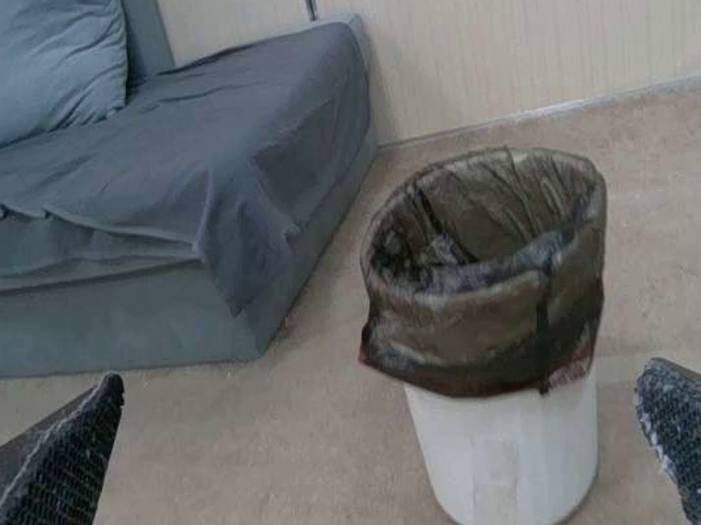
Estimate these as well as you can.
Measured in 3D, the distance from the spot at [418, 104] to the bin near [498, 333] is 114.4cm.
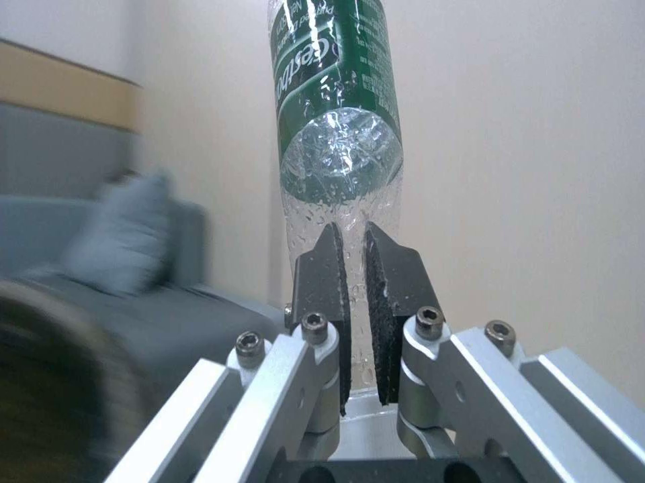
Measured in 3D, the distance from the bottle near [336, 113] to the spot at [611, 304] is 60.6cm.
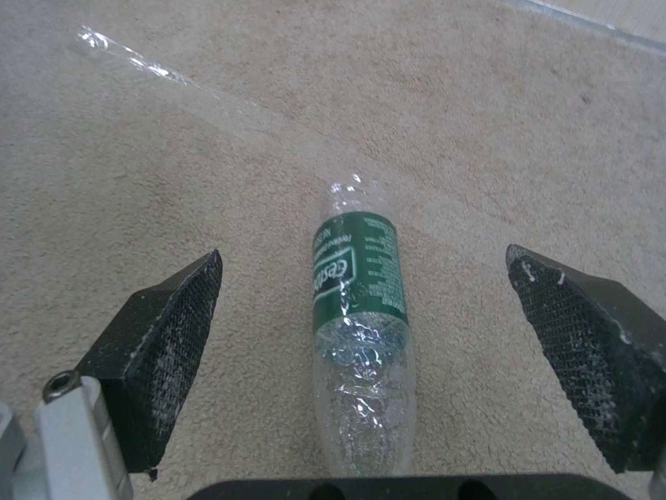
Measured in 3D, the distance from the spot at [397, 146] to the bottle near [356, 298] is 17.9cm.
